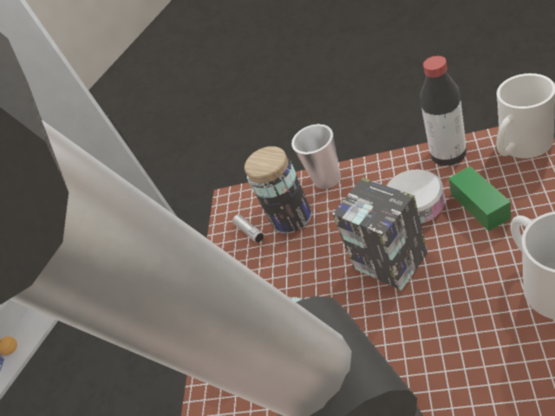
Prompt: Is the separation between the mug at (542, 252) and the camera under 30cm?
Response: No.

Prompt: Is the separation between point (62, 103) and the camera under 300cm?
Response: Yes.

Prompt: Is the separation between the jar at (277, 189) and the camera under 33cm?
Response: No.

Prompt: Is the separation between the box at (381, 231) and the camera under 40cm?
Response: No.

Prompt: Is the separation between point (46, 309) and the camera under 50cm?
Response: Yes.

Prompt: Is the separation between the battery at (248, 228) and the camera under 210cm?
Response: Yes.

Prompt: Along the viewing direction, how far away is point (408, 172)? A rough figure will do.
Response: 84cm from the camera.

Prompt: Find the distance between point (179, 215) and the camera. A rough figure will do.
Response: About 244cm from the camera.

